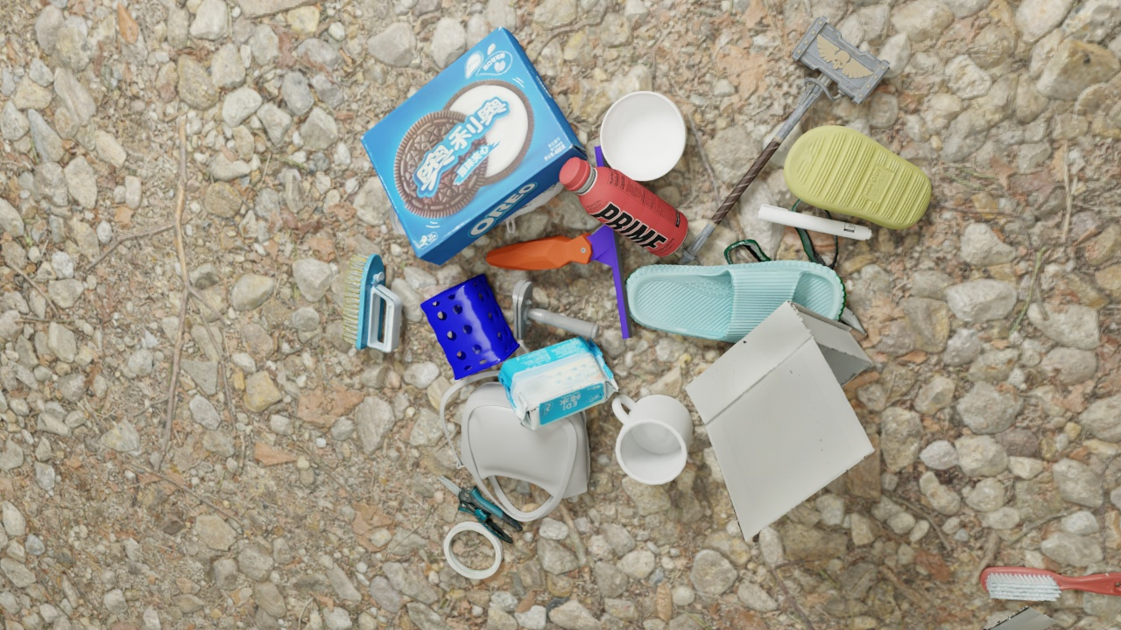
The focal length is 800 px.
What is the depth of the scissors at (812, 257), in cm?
99.0
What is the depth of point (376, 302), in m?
1.104
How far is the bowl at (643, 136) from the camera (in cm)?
98.0
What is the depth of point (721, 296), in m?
0.962
